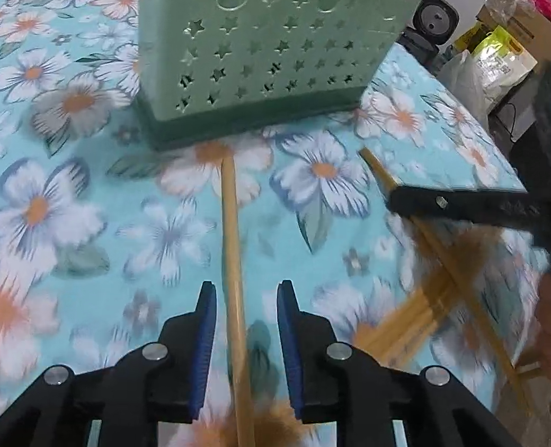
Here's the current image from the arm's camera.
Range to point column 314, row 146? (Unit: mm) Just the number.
214
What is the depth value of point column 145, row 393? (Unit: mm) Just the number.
64
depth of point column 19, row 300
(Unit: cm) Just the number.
11.3
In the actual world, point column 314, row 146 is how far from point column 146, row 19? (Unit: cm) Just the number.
13.3
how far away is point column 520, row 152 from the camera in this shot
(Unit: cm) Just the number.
133.6
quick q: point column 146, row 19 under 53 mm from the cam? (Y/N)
N
